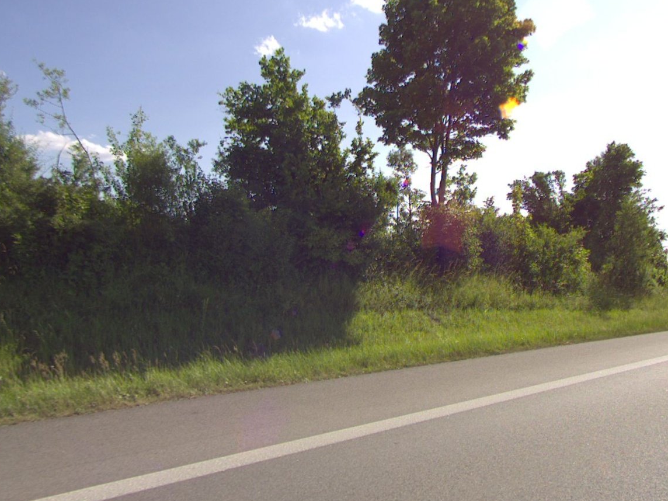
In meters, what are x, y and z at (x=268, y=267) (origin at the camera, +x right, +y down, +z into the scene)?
(-1.56, 0.40, 13.76)

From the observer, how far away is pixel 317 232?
587 inches

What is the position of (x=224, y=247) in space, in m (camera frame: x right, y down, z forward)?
(-2.52, -0.07, 13.22)

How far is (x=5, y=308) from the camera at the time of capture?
9448 mm

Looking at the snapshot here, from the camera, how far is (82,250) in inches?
435

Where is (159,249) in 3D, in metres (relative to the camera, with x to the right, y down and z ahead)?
(-3.90, -0.03, 12.78)

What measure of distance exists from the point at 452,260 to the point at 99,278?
38.0 feet

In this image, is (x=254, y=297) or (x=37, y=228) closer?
(x=37, y=228)

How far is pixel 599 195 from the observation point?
36074mm

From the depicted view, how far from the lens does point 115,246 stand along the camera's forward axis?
1194 centimetres

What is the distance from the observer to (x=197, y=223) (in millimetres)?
13732

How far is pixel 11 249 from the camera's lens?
10.2 metres

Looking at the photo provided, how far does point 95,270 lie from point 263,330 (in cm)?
356

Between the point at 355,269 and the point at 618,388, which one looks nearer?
the point at 618,388

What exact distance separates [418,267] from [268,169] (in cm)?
573

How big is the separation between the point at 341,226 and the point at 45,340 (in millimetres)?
8587

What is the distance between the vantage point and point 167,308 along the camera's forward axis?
37.4 feet

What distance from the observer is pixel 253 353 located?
10.9 metres

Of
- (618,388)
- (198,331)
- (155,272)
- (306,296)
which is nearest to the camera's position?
(618,388)

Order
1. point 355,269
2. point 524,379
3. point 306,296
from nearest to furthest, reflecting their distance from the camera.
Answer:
point 524,379 < point 306,296 < point 355,269

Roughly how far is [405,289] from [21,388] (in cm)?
1140

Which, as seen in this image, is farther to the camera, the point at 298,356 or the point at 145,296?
the point at 145,296

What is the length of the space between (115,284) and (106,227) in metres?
1.15
